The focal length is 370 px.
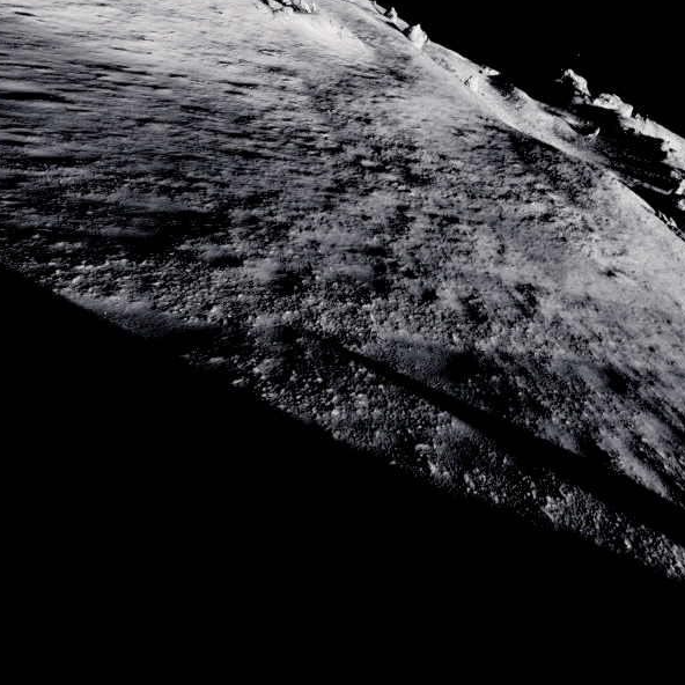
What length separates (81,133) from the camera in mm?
9171

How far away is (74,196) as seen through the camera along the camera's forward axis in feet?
21.4

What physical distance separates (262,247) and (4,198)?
398 cm

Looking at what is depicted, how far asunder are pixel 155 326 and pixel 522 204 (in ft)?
67.4

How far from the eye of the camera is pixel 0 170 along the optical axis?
645cm

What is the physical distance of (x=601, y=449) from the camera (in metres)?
4.78

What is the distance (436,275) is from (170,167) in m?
7.12

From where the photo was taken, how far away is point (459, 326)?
7109mm

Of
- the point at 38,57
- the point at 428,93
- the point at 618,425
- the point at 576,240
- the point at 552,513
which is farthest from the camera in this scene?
the point at 428,93

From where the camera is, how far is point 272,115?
17158 mm

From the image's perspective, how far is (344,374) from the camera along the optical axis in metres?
4.49

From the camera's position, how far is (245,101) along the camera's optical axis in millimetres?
17459

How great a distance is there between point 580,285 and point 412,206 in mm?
6490

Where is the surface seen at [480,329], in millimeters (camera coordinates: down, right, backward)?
(-267, 2737, -7368)

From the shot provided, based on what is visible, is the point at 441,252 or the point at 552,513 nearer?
the point at 552,513

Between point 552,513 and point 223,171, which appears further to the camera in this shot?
point 223,171

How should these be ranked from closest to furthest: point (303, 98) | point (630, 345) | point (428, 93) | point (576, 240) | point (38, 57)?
point (630, 345) → point (38, 57) → point (576, 240) → point (303, 98) → point (428, 93)

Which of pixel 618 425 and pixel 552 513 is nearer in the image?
pixel 552 513

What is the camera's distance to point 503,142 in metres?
29.1

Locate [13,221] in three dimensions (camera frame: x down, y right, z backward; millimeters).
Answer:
(-1716, -4671, -5176)

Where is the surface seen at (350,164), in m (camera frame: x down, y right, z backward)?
(-7.46, 0.31, -15.43)

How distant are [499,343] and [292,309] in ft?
13.6

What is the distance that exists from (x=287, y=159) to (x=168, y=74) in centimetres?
895
